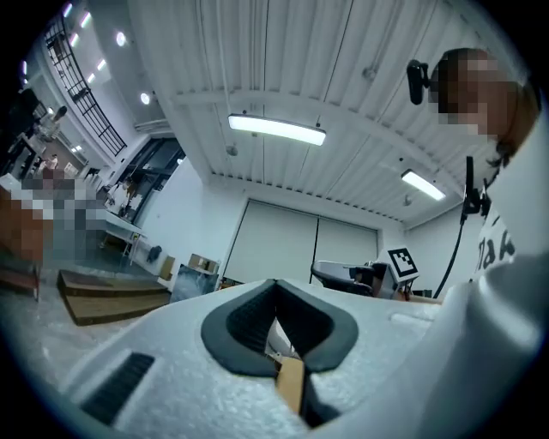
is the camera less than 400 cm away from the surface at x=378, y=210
yes
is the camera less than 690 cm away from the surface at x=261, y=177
yes
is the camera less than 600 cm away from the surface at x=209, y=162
yes
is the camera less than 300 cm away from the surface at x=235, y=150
yes
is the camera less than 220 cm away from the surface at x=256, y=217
no
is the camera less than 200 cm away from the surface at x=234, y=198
no
